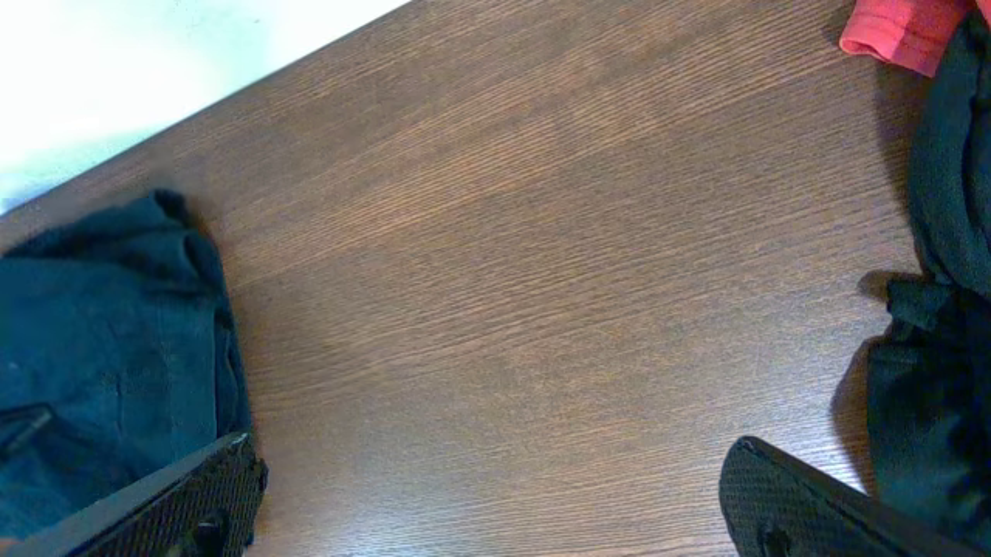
In the plane perpendicular to the gripper's axis, the tool must move to align with the red cloth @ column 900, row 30 by 21.7 centimetres right and 8.1 centimetres up.
Measured sideways from the fingers, the position of the navy garment @ column 118, row 342 is 30.6 centimetres left.
The z-distance from the camera to the navy garment @ column 118, row 342 is 40.6 centimetres.
The distance from the camera to the red cloth is 26.6 centimetres.
